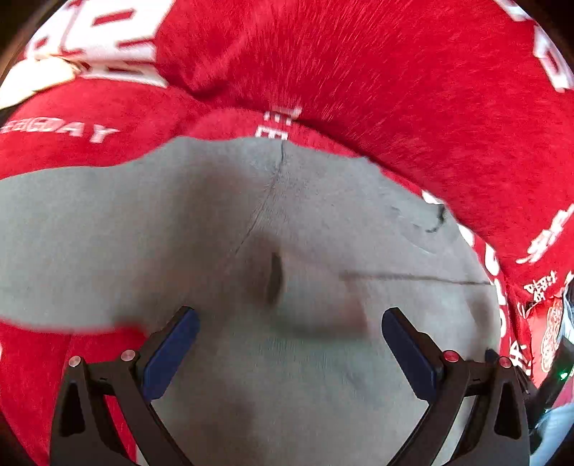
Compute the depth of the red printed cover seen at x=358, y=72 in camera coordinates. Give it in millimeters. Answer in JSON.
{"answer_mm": 136}
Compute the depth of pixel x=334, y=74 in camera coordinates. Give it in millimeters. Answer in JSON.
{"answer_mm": 144}
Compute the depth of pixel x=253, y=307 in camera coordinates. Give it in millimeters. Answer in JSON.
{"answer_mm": 126}
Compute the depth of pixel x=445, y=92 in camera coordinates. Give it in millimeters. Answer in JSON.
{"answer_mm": 121}
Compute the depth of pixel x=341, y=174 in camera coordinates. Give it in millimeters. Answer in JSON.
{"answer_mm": 181}
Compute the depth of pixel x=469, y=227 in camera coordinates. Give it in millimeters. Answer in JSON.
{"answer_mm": 257}
